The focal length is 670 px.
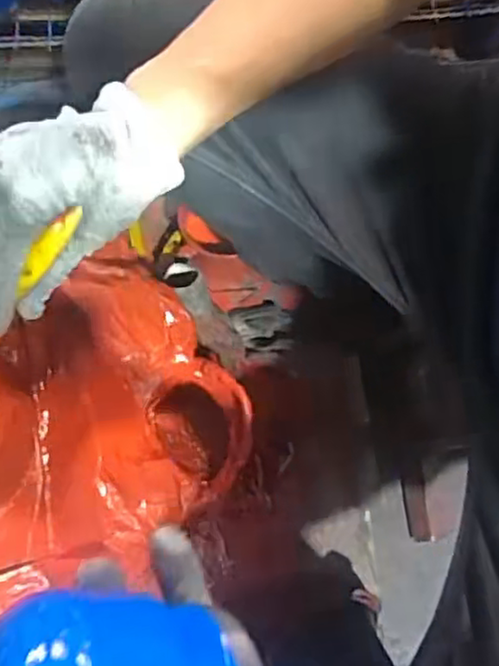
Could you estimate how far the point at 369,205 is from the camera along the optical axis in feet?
1.579

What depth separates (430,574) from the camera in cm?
77.0

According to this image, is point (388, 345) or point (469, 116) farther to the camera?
point (388, 345)

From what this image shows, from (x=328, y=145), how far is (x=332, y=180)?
0.025 metres

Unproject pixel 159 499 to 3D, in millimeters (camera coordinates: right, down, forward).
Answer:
(-90, 162, 673)

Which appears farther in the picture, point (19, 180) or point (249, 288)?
point (249, 288)

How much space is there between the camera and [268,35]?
372 mm

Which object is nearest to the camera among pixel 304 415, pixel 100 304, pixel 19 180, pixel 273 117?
pixel 19 180

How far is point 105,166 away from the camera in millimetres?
366

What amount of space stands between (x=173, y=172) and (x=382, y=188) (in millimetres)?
165

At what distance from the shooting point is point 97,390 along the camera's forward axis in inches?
26.59

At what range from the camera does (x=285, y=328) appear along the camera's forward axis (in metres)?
0.840

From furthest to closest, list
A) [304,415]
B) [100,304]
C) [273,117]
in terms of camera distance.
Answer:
[304,415] → [100,304] → [273,117]

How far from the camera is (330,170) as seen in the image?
0.474m

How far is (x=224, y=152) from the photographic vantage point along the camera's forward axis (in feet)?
1.577

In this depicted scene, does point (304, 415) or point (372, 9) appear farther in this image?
point (304, 415)

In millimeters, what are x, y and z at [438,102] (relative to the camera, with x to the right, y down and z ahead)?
(134, -165, 468)

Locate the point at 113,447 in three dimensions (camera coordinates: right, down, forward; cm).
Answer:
(-13.6, 11.2, 67.5)

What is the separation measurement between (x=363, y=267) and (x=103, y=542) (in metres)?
0.344

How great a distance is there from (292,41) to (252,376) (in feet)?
1.688

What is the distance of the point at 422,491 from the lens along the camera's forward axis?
30.82 inches

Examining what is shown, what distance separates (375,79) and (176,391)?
38.7 cm

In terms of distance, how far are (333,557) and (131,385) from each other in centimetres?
29.9
